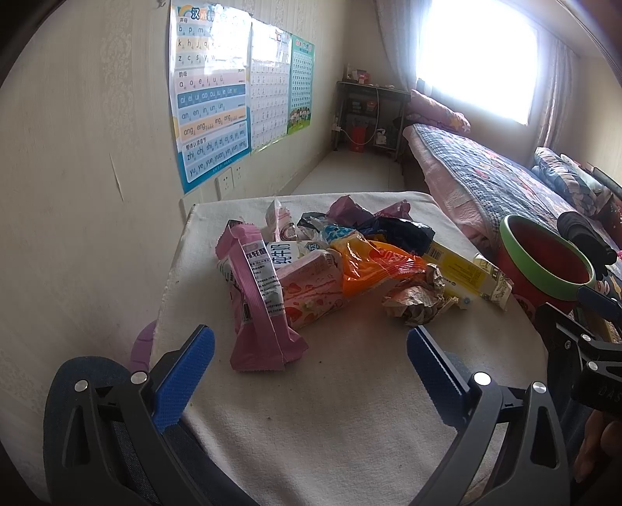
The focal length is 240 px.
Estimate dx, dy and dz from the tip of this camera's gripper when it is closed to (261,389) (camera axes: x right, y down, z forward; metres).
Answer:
(-0.047, 0.086, 0.069)

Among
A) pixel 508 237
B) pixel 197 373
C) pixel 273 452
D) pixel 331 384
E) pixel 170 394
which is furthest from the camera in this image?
pixel 508 237

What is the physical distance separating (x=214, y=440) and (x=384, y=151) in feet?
8.349

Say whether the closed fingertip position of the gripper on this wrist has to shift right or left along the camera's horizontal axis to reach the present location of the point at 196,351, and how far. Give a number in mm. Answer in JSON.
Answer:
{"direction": "left", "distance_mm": 49}

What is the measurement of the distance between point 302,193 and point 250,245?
4.165 feet

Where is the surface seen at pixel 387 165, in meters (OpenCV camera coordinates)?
(0.691, -0.886, 1.986)

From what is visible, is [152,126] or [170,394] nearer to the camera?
[170,394]

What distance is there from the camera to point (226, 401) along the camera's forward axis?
0.185 meters

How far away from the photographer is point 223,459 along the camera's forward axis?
0.142m

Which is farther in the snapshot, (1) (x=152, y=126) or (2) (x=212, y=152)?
(2) (x=212, y=152)

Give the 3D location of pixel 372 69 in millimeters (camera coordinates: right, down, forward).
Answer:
(644, -2021, 1850)

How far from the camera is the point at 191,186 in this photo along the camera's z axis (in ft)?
1.996

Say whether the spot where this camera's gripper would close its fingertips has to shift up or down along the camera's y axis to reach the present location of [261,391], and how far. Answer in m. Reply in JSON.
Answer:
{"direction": "down", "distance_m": 0.087}

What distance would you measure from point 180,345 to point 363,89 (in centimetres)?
248.2

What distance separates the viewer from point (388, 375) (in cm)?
21.8

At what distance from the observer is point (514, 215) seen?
36.6 centimetres

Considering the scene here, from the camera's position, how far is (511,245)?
0.968ft

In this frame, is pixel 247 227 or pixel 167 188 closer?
pixel 247 227

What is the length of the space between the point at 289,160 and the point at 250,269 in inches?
47.82

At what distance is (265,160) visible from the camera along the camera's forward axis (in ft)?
3.334

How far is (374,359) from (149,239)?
574mm

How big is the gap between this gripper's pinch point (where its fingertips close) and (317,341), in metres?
0.125

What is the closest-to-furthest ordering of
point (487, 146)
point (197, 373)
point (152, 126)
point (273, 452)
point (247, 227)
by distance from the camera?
point (197, 373) → point (273, 452) → point (247, 227) → point (152, 126) → point (487, 146)

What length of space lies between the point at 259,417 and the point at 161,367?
0.480 ft

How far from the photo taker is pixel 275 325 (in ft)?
0.674

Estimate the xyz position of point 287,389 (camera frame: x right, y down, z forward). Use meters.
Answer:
(-0.023, 0.120, 0.203)

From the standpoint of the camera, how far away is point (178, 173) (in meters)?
0.543
